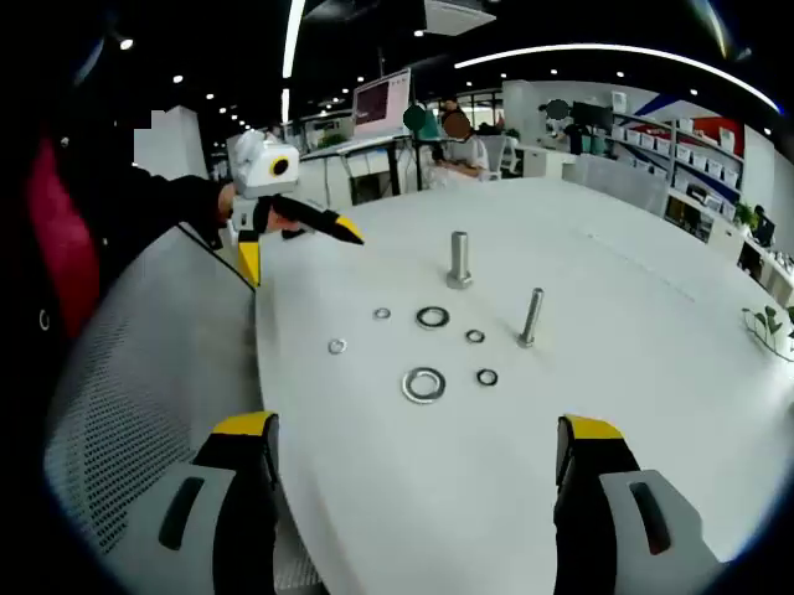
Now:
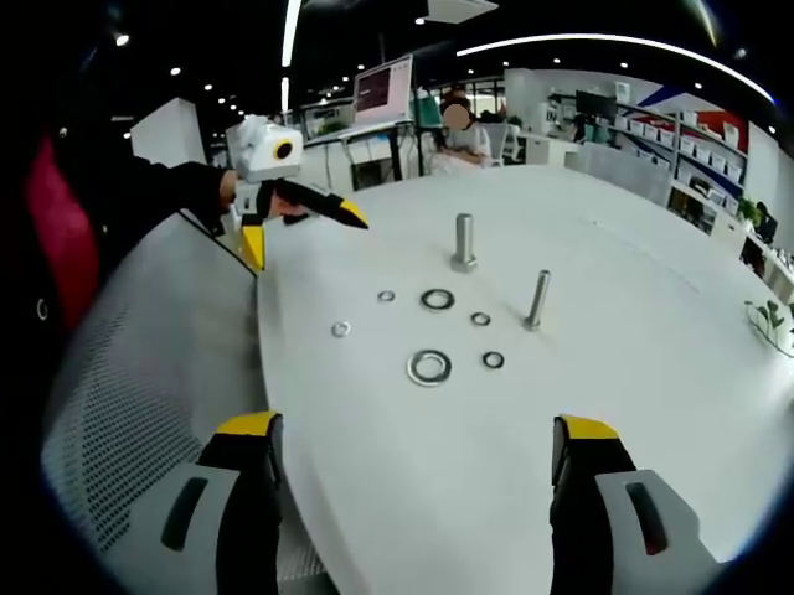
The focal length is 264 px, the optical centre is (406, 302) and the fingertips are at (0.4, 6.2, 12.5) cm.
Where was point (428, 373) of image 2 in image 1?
[423, 390]
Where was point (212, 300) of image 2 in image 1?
[211, 314]
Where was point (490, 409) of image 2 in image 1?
[484, 426]
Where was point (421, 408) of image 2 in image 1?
[416, 425]
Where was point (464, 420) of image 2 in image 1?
[458, 437]
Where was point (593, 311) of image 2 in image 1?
[587, 327]
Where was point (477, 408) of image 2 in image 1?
[470, 425]
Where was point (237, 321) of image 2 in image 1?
[236, 335]
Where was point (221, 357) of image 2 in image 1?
[220, 371]
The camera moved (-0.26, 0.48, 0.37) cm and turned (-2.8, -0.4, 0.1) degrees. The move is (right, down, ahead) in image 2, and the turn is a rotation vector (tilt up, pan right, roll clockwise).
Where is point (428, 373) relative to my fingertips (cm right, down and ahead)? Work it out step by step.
Same point in image 1: (423, 390)
Lens distortion: small
Corrected for the turn = (423, 390) rotated by (2.8, 0.4, -0.1) degrees = (425, 376)
Disparity in x = 425 - 428 = -3 px, too small to triangulate
Depth: about 20.3 cm
Right of the camera: about 1.8 cm
Down from the camera: about 5.6 cm
From the fingertips = (right, down, depth) - fingertips = (1.8, 5.6, 20.3) - (0.4, 6.2, 12.5) = (1.4, -0.6, 7.8) cm
Is that point where the fingertips would close? no
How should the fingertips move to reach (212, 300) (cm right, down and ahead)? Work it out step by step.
Same point in image 1: (211, 314)
Lens distortion: too large to triangulate
Depth: about 23.4 cm
Right of the camera: about -21.3 cm
Down from the camera: about -0.3 cm
From the fingertips = (right, down, depth) - fingertips = (-21.3, -0.3, 23.4) - (0.4, 6.2, 12.5) = (-21.7, -6.5, 10.9) cm
Is that point where the fingertips would close? no
